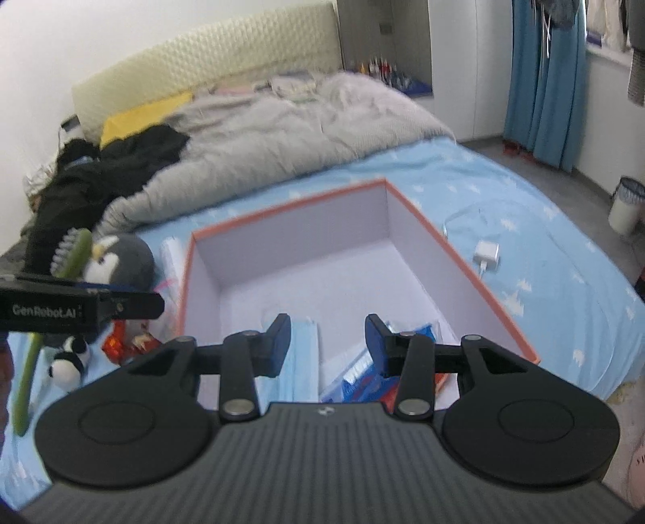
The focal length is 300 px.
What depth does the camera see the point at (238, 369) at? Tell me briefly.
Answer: Around 7.2 centimeters.
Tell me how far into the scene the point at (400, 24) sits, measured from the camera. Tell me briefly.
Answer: Roughly 150.8 centimeters from the viewpoint.
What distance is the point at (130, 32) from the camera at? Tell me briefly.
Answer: It's roughly 119.8 centimeters from the lens.
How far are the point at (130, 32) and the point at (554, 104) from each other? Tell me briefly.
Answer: 275.5 centimeters
